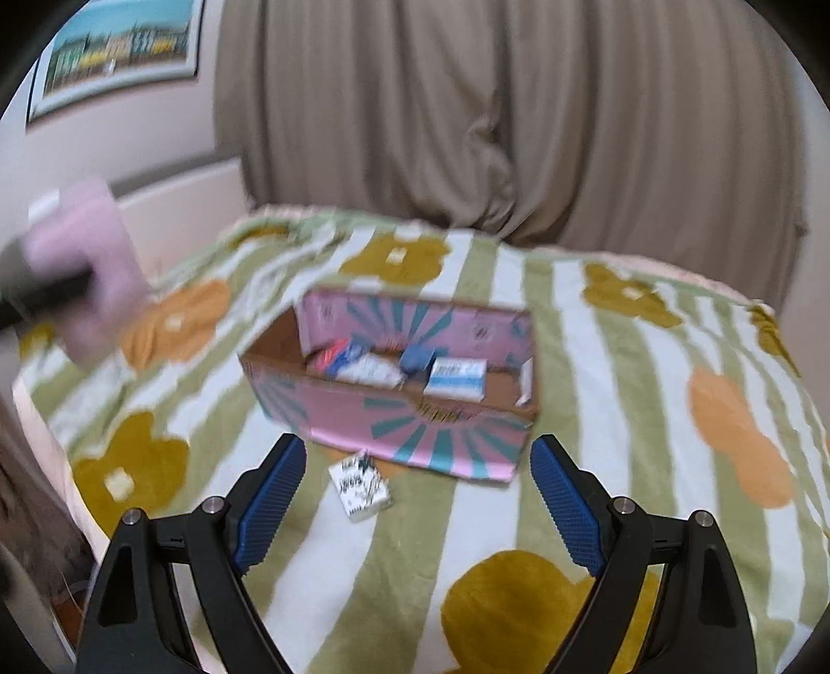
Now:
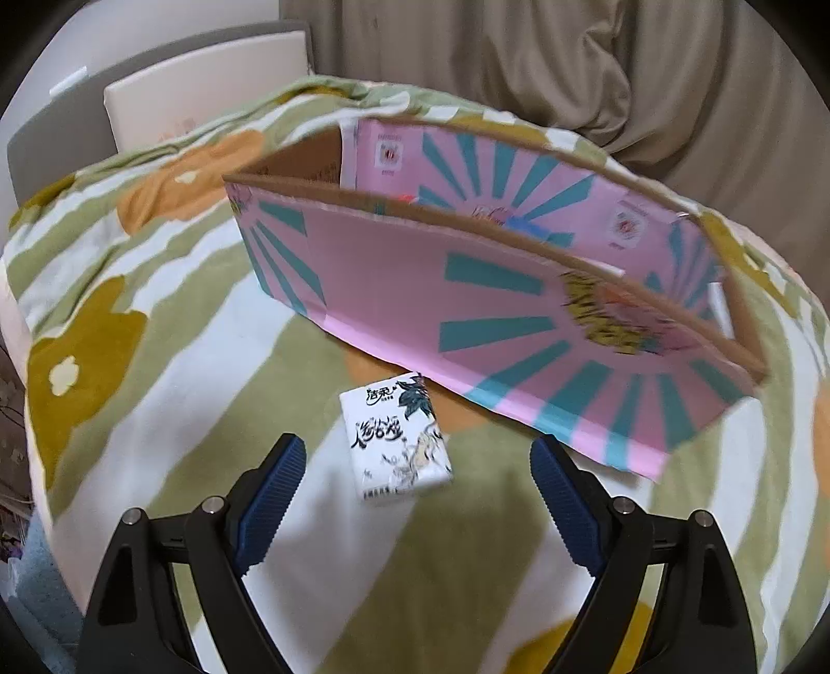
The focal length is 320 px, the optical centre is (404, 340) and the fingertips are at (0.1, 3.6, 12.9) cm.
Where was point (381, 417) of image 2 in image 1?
[351, 475]
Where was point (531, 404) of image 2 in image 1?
[426, 456]
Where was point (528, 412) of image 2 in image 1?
[425, 460]
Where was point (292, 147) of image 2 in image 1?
[268, 327]
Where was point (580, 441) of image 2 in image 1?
[457, 469]
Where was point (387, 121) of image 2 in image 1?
[321, 293]
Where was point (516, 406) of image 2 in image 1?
[418, 458]
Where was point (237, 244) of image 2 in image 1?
[240, 386]
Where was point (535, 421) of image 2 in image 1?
[429, 464]
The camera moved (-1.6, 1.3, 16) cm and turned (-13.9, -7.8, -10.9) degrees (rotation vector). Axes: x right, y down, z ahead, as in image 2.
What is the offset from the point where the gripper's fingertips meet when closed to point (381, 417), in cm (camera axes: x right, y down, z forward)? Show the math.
Match in image 1: (351, 475)
Lens distortion: too large to triangulate
Depth by eye ~ 15.4 cm
Right of the camera = (x - centre x) * depth / focal length = (381 - 404) * 15.4 / 320 = -1.1 cm
Down from the camera = (y - centre y) * depth / focal length = (417 - 340) * 15.4 / 320 = 3.7 cm
From the fingertips = (right, down, depth) - fingertips = (-1.1, 3.7, 15.4) - (0.1, 3.6, 12.9) = (-1.2, 0.1, 2.5) cm
Between the fingers? no
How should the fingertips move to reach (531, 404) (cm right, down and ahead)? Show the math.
Match in image 1: (426, 456)
Lens distortion: too large to triangulate
Depth by eye ~ 14.8 cm
Right of the camera ~ 6.3 cm
Down from the camera ~ 3.2 cm
From the fingertips = (right, down, depth) - fingertips = (6.3, 3.2, 14.8) - (0.1, 3.6, 12.9) = (6.2, -0.4, 1.9) cm
Between the fingers? no
